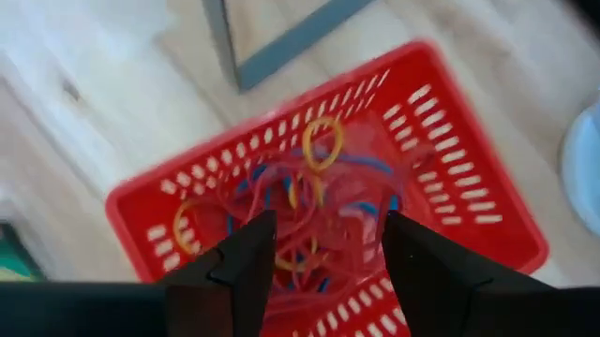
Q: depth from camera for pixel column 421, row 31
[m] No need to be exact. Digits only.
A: 0.20
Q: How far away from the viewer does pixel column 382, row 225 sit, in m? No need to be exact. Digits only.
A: 0.18
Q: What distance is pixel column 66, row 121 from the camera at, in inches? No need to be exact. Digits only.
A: 7
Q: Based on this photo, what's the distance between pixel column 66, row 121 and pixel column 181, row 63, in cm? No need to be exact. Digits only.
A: 7
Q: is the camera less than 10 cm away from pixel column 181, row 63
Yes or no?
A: no
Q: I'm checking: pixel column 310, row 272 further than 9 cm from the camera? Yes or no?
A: yes
